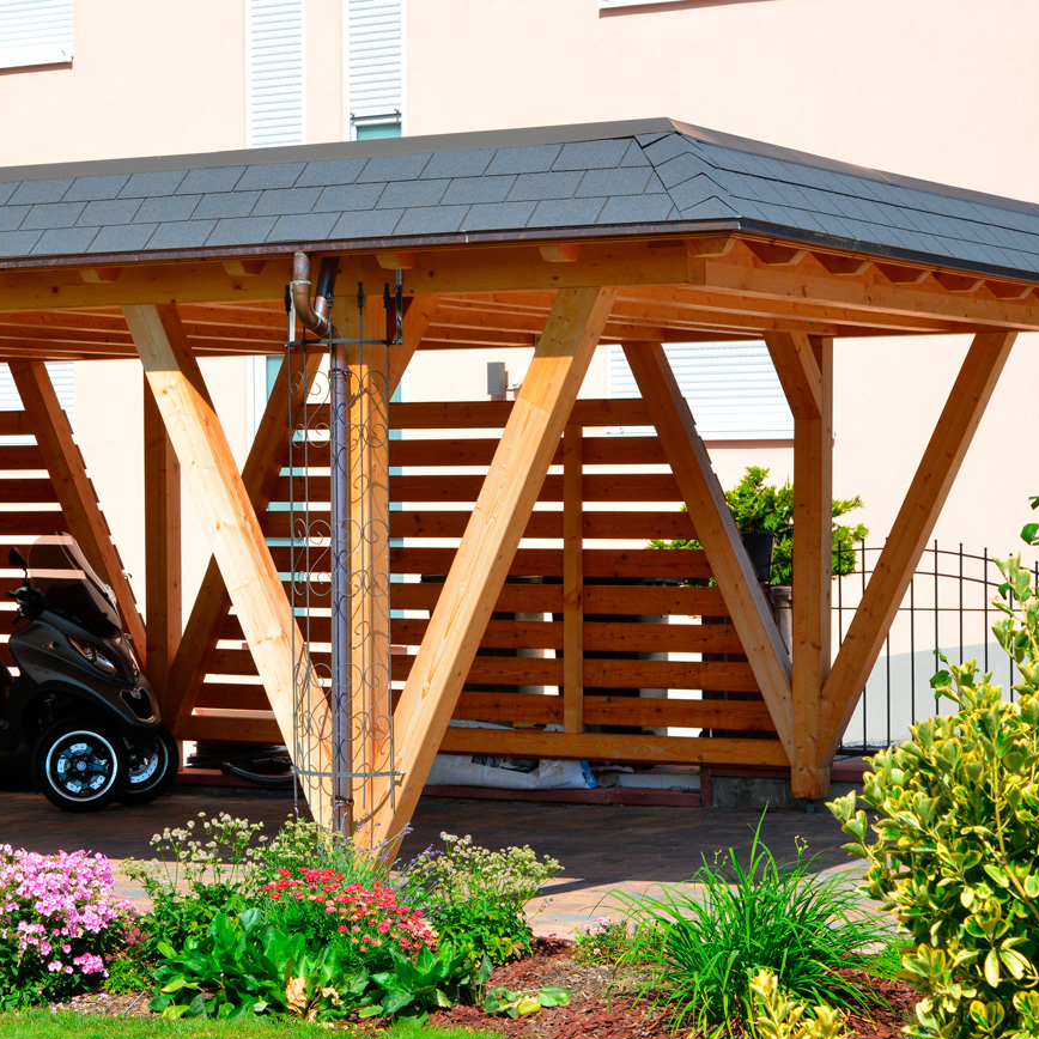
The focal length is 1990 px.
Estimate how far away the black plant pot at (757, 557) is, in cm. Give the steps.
Endpoints: (769, 530), (765, 587)
Actual span: about 31.3 cm
Span in the image = sqrt((769 - 765)^2 + (587 - 530)^2) = 57 px
Depth = focal length * actual span / span in the image = 1990 * 31.3 / 57 = 1092.8 cm
